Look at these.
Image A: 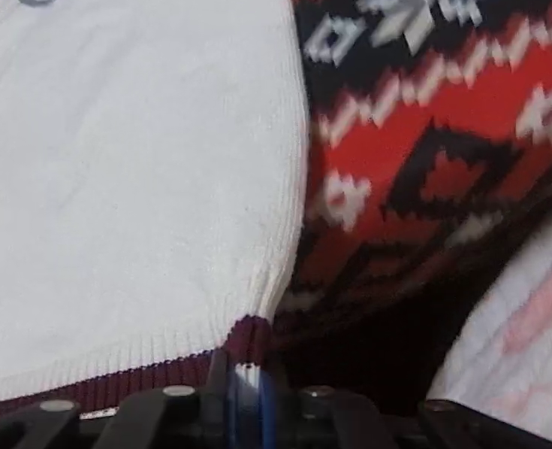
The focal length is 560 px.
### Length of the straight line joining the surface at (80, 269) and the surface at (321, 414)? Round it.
About 18 cm.

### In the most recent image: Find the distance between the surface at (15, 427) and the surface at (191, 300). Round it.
About 13 cm, straight-line.

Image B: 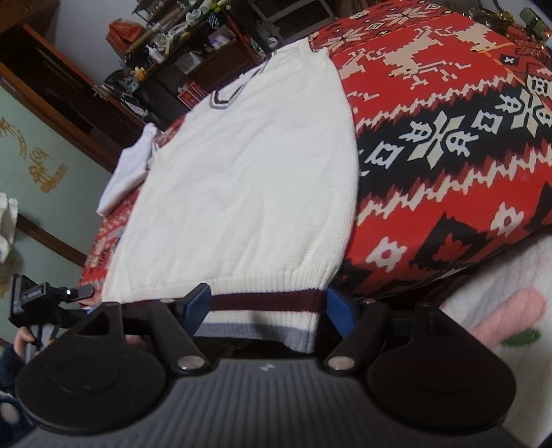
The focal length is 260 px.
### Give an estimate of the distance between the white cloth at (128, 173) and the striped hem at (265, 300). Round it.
They're about 59 cm apart.

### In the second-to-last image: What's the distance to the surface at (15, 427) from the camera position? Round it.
Estimated at 8 cm.

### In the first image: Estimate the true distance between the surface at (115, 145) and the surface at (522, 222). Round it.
19 cm

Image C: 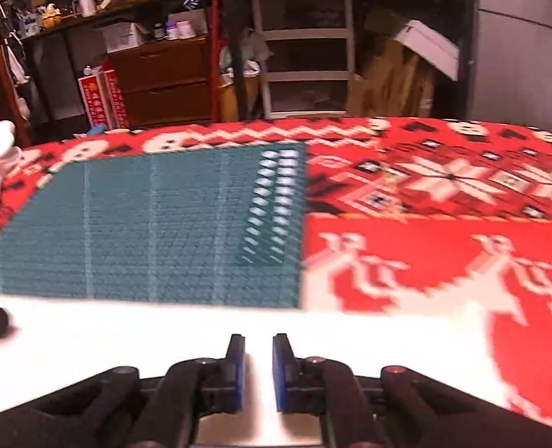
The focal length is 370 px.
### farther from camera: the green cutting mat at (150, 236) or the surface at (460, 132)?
My answer is the surface at (460, 132).

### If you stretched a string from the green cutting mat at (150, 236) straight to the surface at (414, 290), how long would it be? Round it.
Approximately 19 cm.

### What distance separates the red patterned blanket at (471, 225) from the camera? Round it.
Maybe 25 cm.

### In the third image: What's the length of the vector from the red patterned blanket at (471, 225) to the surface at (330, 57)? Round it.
I get 158 cm.

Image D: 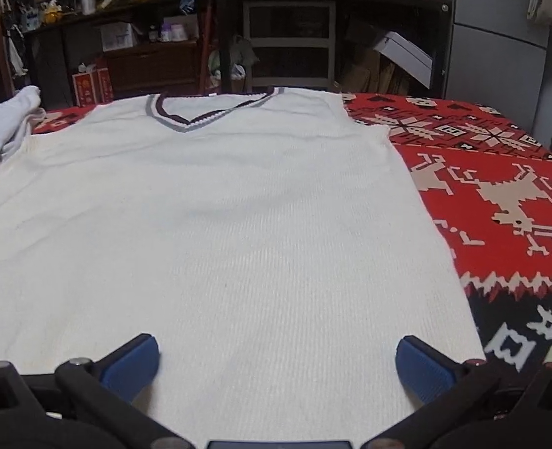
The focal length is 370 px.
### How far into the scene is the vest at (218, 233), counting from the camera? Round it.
Close to 23 cm.

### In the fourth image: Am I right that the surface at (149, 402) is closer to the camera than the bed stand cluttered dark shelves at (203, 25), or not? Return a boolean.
True

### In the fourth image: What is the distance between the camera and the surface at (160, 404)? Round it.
I'd say 13 cm.

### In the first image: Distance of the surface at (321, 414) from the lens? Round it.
Its depth is about 9 cm.

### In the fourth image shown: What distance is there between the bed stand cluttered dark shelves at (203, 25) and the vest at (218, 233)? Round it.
It's about 159 cm.

